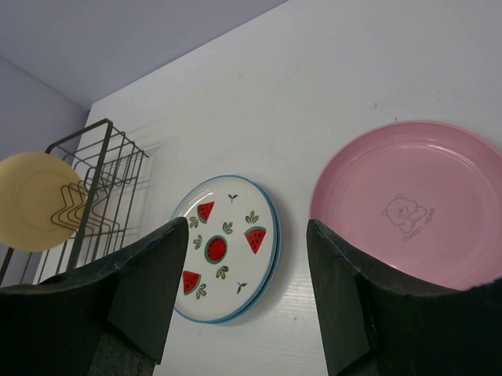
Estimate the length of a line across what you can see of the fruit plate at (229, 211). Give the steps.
True size: about 20.6 cm
Opposite edges: (223, 175), (228, 319)
Size in the image = sqrt((228 - 223)^2 + (319 - 175)^2) = 144 px
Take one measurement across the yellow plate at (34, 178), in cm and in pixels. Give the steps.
True size: about 19.1 cm
Opposite edges: (40, 153), (40, 251)
Size in the image = 251 - 153 = 98 px
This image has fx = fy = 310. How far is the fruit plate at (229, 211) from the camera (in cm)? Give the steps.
Depth = focal length * true size / size in the image = 310 * 20.6 / 144 = 44.3 cm
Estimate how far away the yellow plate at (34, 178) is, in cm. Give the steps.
Depth = focal length * true size / size in the image = 310 * 19.1 / 98 = 60.4 cm
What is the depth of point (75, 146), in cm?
90.5
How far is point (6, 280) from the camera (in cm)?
72.6
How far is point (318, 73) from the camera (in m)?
0.475
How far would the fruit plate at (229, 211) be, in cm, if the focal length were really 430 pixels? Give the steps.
Depth = focal length * true size / size in the image = 430 * 20.6 / 144 = 61.5 cm
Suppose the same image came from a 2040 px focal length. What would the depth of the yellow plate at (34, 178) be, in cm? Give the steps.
Depth = focal length * true size / size in the image = 2040 * 19.1 / 98 = 397.6 cm
